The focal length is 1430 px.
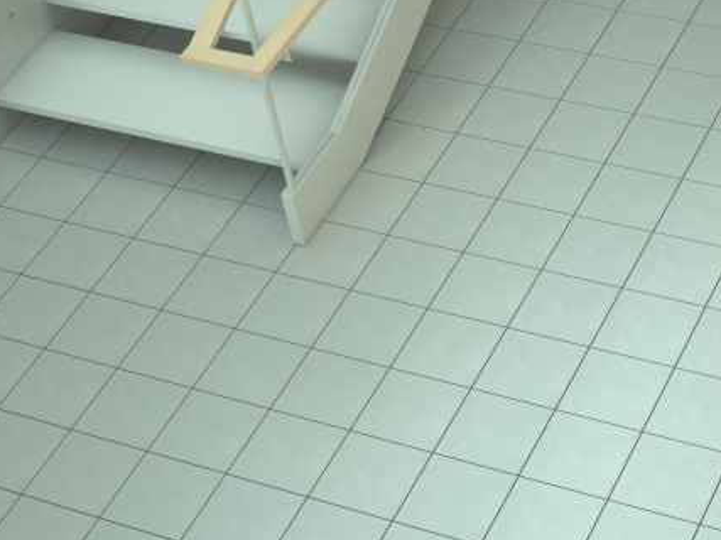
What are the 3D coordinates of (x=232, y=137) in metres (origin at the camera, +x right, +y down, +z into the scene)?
(-0.49, -0.48, 6.25)

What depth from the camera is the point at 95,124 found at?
650cm

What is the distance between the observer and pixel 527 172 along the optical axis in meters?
6.09

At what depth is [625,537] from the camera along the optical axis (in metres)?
4.61

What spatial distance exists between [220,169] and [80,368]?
1171 millimetres

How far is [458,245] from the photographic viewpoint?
5.82 meters

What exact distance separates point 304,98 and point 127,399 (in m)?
1.29

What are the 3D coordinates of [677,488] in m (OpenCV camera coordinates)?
(1.04, 0.67, 4.73)

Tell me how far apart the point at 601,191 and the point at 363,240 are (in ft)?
3.09

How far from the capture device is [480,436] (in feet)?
16.6

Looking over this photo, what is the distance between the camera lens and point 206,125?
6334mm

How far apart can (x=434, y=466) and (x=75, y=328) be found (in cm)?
161

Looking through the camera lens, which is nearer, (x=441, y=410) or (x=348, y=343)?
(x=441, y=410)

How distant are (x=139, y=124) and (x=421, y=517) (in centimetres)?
232

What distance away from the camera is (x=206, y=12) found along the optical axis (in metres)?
5.50

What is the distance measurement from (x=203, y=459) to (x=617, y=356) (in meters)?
1.50

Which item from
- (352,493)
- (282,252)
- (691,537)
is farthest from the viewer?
(282,252)

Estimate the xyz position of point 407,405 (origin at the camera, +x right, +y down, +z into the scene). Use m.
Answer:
(0.16, 0.46, 5.22)

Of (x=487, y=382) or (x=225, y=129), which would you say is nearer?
(x=487, y=382)

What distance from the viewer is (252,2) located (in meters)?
5.44

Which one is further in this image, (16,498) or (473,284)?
(473,284)

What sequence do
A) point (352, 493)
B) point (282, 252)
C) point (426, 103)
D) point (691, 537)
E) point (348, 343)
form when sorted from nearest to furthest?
point (691, 537) < point (352, 493) < point (348, 343) < point (282, 252) < point (426, 103)

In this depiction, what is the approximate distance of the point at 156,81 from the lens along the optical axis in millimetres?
6611
